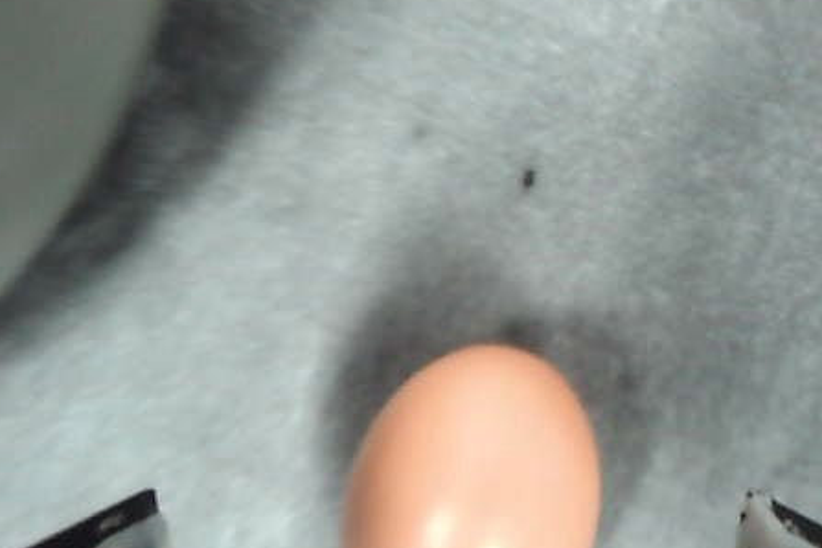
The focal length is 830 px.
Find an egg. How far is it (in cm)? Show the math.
Pixel: (471, 515)
Opposite edges: (347, 509), (594, 530)
Span in the image = sqrt((594 - 347)^2 + (530 - 509)^2) = 248 px
Actual span: about 4.3 cm
Distance from the camera = focal length * actual span / span in the image = 830 * 4.3 / 248 = 14.4 cm
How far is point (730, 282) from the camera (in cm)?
16.2
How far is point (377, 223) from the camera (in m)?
0.170
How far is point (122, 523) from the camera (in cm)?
11.4
